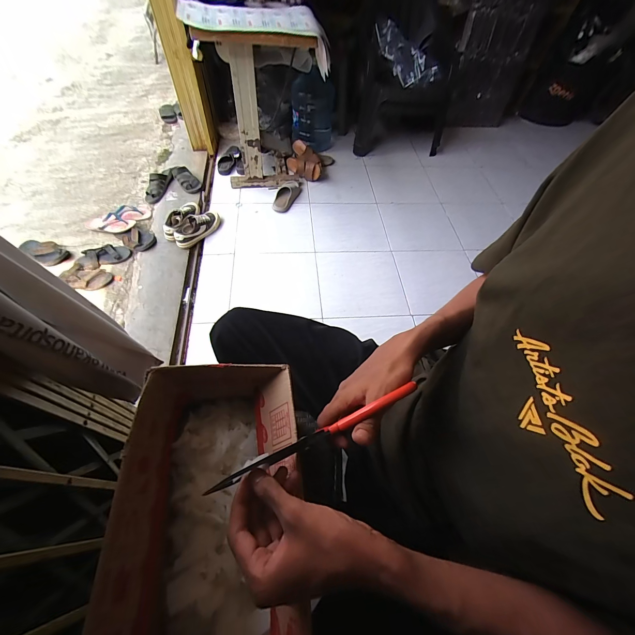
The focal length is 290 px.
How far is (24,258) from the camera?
13.23 inches

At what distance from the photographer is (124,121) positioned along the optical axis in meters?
1.951

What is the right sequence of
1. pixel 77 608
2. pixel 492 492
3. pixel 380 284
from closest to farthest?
1. pixel 492 492
2. pixel 77 608
3. pixel 380 284

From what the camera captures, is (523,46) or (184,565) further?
(523,46)

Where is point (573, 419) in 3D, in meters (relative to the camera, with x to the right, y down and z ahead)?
(0.156, 0.062, 0.178)

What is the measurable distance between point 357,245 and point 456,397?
49.30 inches

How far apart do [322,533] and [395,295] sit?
3.960 feet

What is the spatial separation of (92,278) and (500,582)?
5.211 feet

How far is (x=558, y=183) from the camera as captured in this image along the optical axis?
0.789 feet

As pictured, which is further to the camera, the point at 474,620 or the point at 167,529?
the point at 167,529

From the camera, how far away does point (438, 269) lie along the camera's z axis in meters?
1.429

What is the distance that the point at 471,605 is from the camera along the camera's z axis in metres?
0.200

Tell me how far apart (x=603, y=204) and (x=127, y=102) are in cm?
282.3

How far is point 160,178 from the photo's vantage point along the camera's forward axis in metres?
1.550

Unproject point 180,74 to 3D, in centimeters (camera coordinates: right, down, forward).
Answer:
(-66.1, -117.5, 140.7)

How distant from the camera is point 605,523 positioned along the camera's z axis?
160 mm

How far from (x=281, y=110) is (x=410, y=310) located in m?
1.354

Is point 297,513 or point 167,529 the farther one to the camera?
point 167,529

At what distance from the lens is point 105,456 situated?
63.7 centimetres

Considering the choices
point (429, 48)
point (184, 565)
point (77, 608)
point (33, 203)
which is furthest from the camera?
point (429, 48)

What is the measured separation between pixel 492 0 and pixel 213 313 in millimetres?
2333

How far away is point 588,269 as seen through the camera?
177mm

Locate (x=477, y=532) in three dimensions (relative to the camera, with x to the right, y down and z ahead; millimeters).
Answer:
(143, 192, 260)
